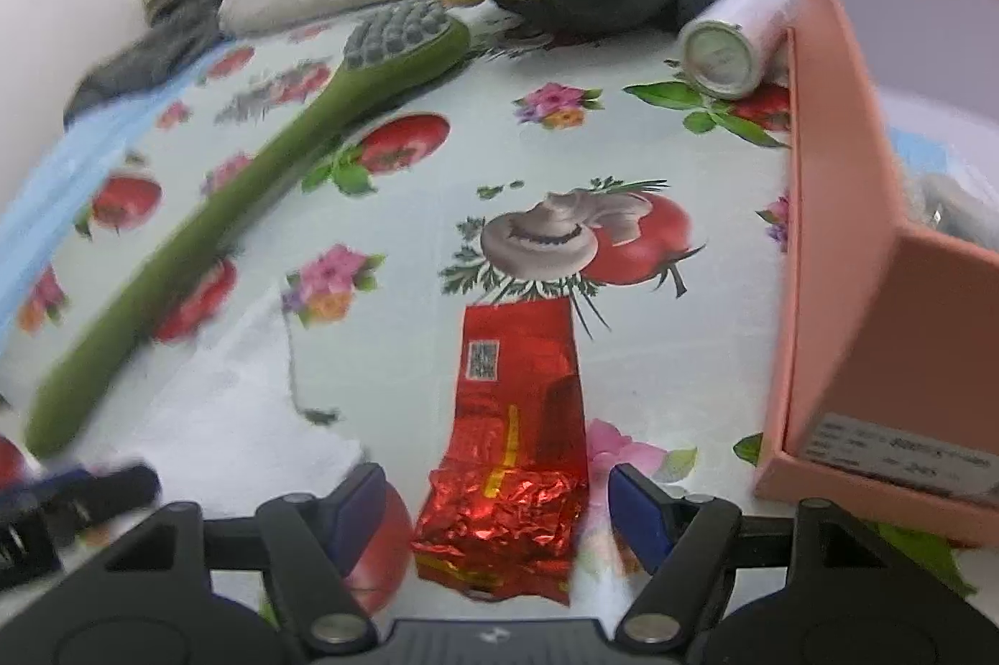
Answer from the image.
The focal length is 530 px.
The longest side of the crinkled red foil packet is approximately 10.4 centimetres.
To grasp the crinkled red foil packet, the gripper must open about 4.6 centimetres.
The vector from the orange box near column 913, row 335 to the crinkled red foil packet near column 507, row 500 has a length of 12.3 centimetres.
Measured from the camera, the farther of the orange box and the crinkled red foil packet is the crinkled red foil packet.
